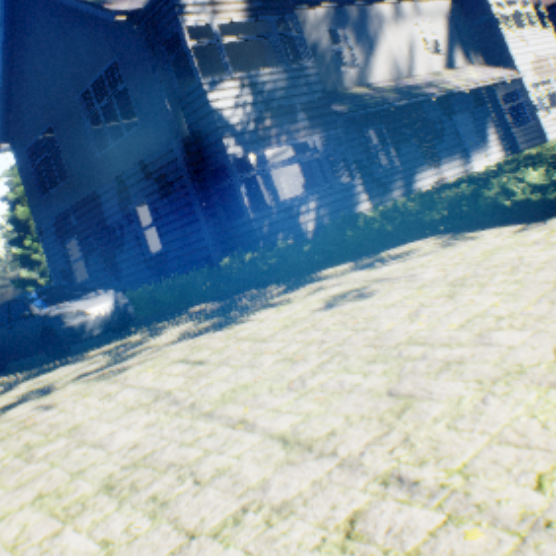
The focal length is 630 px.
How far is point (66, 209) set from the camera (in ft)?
67.6

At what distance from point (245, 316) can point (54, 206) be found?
45.1 ft

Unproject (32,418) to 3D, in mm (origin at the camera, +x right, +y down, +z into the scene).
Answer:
(-2864, 1584, 7336)

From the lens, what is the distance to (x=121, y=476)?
16.9ft

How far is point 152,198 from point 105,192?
255 centimetres

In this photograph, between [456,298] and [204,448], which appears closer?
[204,448]

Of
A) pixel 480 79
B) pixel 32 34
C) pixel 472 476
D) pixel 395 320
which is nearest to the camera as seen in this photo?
pixel 472 476

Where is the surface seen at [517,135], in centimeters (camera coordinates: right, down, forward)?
(915, -575, 2541)

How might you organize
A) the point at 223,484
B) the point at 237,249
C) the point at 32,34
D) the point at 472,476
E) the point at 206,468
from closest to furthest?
1. the point at 472,476
2. the point at 223,484
3. the point at 206,468
4. the point at 237,249
5. the point at 32,34

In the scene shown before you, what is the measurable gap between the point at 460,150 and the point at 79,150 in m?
13.3

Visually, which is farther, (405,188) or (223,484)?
(405,188)

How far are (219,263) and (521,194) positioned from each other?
21.6 feet

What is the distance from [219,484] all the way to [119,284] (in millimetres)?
15487

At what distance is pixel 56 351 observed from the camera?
1354cm

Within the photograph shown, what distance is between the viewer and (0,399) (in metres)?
10.2

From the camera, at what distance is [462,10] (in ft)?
82.1

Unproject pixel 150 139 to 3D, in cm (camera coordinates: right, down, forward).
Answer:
(-336, -366, 1584)

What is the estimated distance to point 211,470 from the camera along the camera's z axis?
486 centimetres

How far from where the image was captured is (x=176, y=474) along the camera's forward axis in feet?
16.2

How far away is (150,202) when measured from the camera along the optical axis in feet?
54.9

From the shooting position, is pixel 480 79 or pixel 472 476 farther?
pixel 480 79

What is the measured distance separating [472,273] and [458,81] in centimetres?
1533

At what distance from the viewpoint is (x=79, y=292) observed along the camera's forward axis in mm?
14714
